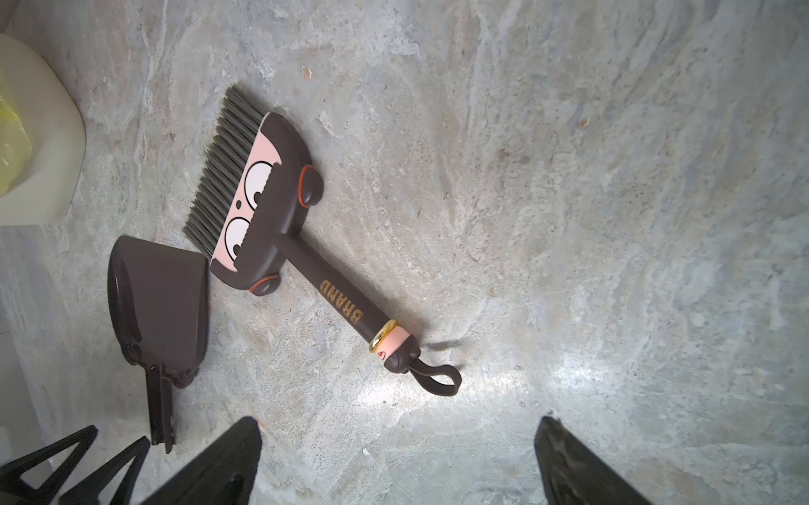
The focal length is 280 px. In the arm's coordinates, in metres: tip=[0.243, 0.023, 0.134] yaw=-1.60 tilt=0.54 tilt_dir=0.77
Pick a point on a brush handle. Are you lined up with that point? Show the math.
Brush handle: at (394, 344)
Where the gripper would land: (454, 330)
Gap right in the picture ≈ -0.037 m
Gap up in the picture ≈ -0.006 m
Picture right, in the arm's axes = (cos(yaw), sin(yaw)) = (cos(-1.60), sin(-1.60)) = (-0.029, -1.000)
Picture up, in the arm's axes = (-sin(yaw), cos(yaw)) = (1.000, -0.029)
Move = gap right × picture right + gap up × picture up = -0.037 × (-0.029, -1.000) + (-0.006) × (1.000, -0.029) = (-0.005, 0.037) m
New position = tip + move = (0.243, 0.023) + (-0.005, 0.037) = (0.238, 0.060) m
Length of the move = √((-0.005)² + 0.037²) = 0.037 m
Lined up (within 0.02 m)? 0.037 ≥ 0.02, so no
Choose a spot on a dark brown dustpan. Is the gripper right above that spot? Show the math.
Dark brown dustpan: at (156, 276)
Where the gripper would land: (454, 330)
Gap right in the picture ≈ -0.351 m
Gap up in the picture ≈ 0.026 m
Picture right, in the arm's axes = (cos(yaw), sin(yaw)) = (cos(-1.60), sin(-1.60)) = (-0.029, -1.000)
Picture up, in the arm's axes = (-sin(yaw), cos(yaw)) = (1.000, -0.029)
Move = gap right × picture right + gap up × picture up = -0.351 × (-0.029, -1.000) + 0.026 × (1.000, -0.029) = (0.036, 0.350) m
New position = tip + move = (0.243, 0.023) + (0.036, 0.350) = (0.279, 0.373) m
Length of the move = √(0.036² + 0.350²) = 0.352 m
Lined up (within 0.02 m)? 0.352 ≥ 0.02, so no
